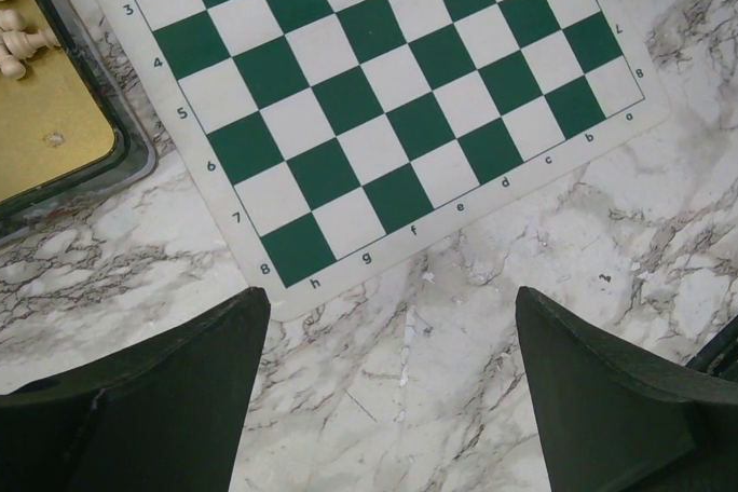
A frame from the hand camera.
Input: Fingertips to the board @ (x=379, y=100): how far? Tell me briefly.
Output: Roughly 20.4 centimeters.
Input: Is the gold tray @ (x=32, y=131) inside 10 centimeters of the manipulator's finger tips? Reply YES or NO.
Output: NO.
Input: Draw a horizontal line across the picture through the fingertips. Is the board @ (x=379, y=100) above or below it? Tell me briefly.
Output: The board @ (x=379, y=100) appears above the fingertips in the picture.
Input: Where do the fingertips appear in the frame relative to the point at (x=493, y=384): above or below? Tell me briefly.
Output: In the frame, the fingertips are above the point at (x=493, y=384).
